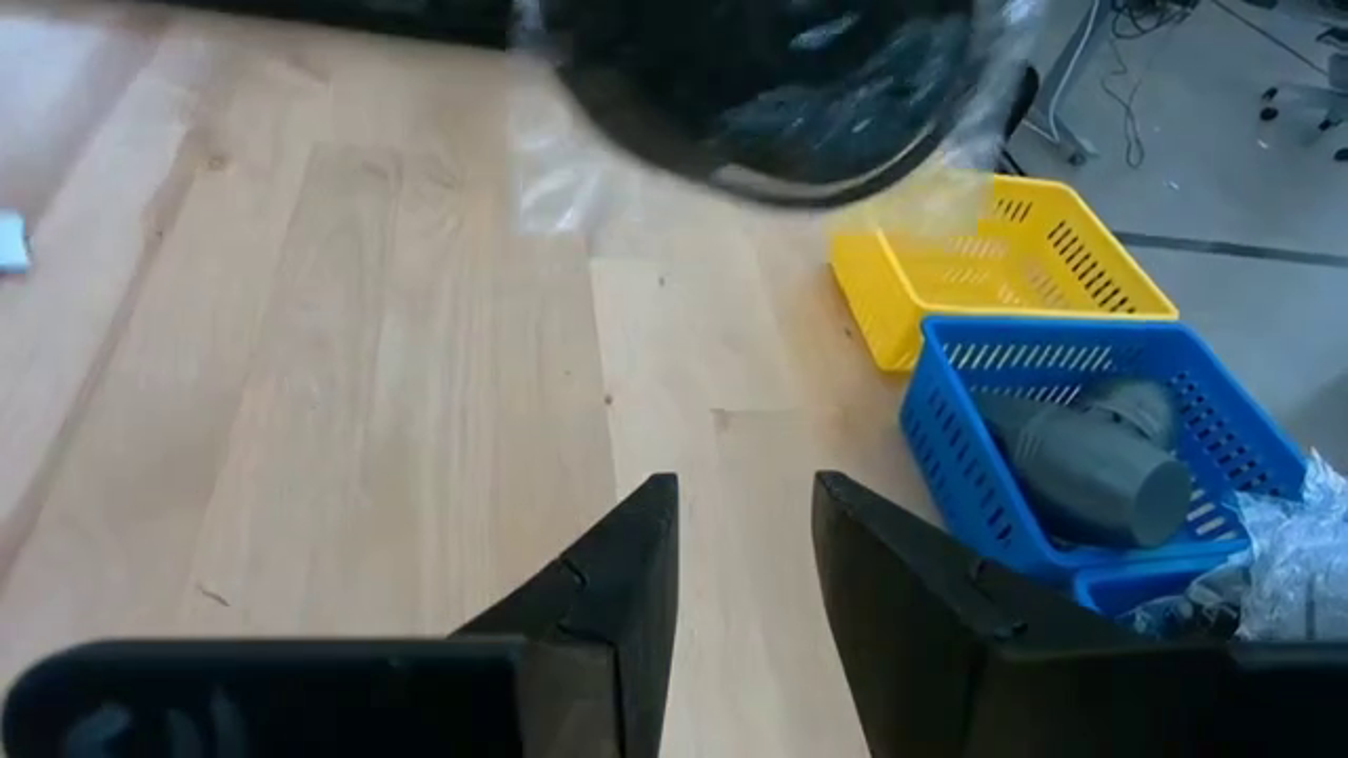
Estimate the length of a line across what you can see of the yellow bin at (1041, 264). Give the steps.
Physical span ~ 15.2 cm
Edge pixels: (845, 293), (1116, 241)
Span in pixels = sqrt((1116 - 845)**2 + (293 - 241)**2) = 276 px
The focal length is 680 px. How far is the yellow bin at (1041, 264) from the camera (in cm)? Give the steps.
Distance from the camera = focal length * physical span / span in pixels = 680 * 15.2 / 276 = 37.4 cm
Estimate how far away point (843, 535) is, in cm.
8.9
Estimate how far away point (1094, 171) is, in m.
2.593
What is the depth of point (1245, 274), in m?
2.326
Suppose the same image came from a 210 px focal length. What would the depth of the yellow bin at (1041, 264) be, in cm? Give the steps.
Distance from the camera = focal length * physical span / span in pixels = 210 * 15.2 / 276 = 11.6 cm
